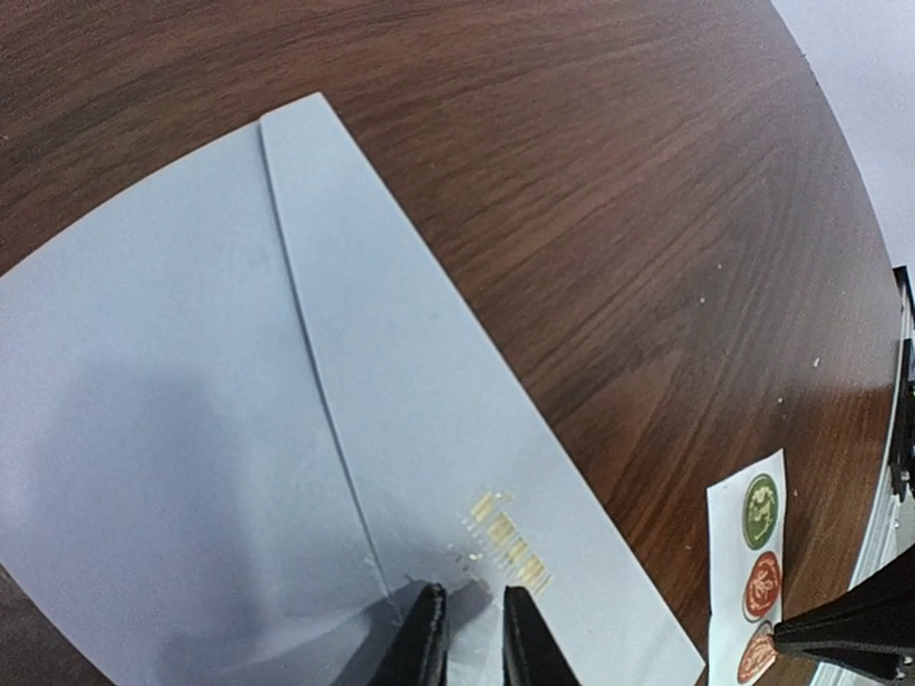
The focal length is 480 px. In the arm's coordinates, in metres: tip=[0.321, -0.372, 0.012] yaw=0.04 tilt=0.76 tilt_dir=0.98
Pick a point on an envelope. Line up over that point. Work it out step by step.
Envelope: at (268, 429)
Where the gripper would land: (458, 597)
Gap right in the image ≈ -0.042 m
Gap up in the image ≈ 0.038 m
Image right, in the arm's axes = (cos(yaw), sin(yaw)) = (cos(0.04), sin(0.04)) = (0.999, 0.040)
Image up, in the arm's axes = (-sin(yaw), cos(yaw)) = (-0.040, 0.999)
Move = gap right × image right + gap up × image up = -0.042 × (0.999, 0.040) + 0.038 × (-0.040, 0.999) = (-0.043, 0.036) m
Goal = tip + move = (0.321, -0.372) + (-0.043, 0.036) = (0.278, -0.336) m
Length of the move = √((-0.043)² + 0.036²) = 0.056 m
Lined up before moving (within 0.02 m)? 0.056 ≥ 0.02, so no
